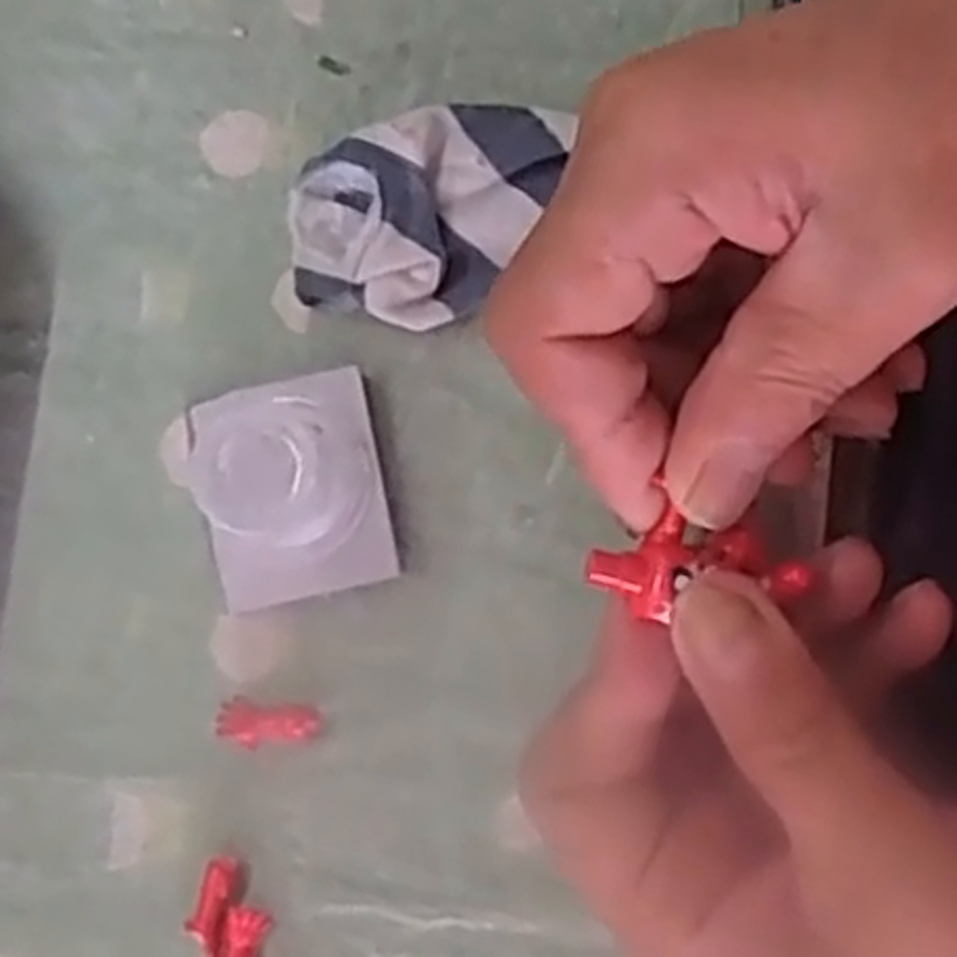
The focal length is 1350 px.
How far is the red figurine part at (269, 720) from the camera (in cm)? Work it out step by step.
Endpoints: (215, 719), (322, 733)
Physical span ~ 2.5 cm
Apparent span = sqrt((322 - 215)**2 + (733 - 719)**2) = 108 px
Depth = focal length * physical span / apparent span = 1350 * 2.5 / 108 = 31.2 cm
